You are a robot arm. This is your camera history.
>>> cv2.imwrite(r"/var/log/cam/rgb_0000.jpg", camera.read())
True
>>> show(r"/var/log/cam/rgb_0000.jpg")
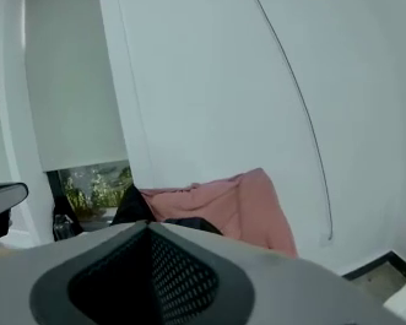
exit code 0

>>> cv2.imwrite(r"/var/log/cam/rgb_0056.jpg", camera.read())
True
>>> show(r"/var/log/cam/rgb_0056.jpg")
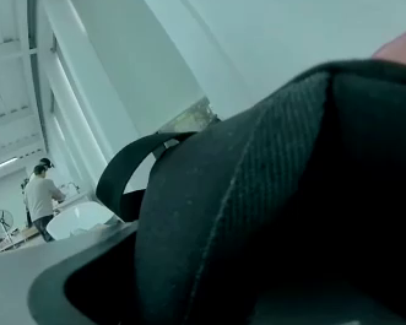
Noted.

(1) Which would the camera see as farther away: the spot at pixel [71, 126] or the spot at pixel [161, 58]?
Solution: Looks like the spot at pixel [71, 126].
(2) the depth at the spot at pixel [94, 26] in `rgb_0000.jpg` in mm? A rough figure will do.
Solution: 797 millimetres, roughly.
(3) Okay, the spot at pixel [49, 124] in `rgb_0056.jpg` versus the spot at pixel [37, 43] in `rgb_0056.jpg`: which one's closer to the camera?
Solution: The spot at pixel [37, 43] in `rgb_0056.jpg`, it seems.
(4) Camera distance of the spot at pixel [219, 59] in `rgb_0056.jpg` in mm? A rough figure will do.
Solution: I'd estimate 413 millimetres.
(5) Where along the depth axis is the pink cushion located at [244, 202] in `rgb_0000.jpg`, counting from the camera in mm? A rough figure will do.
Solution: The camera is 802 millimetres from the pink cushion located at [244, 202] in `rgb_0000.jpg`.
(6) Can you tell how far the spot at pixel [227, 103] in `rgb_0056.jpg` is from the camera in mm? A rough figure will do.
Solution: 455 millimetres or so.
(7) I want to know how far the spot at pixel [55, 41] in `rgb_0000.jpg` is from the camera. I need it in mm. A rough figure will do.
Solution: About 792 millimetres.
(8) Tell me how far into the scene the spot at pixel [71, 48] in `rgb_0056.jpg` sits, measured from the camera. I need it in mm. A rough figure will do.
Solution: Around 916 millimetres.
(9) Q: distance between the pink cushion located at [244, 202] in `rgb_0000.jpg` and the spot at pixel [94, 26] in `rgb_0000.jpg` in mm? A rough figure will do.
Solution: Roughly 1273 millimetres in a straight line.
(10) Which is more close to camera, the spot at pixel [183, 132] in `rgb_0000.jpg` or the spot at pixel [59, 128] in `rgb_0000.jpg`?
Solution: Should be the spot at pixel [183, 132] in `rgb_0000.jpg`.
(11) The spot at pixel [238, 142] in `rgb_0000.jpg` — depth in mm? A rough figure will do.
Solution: Depth: 836 millimetres.
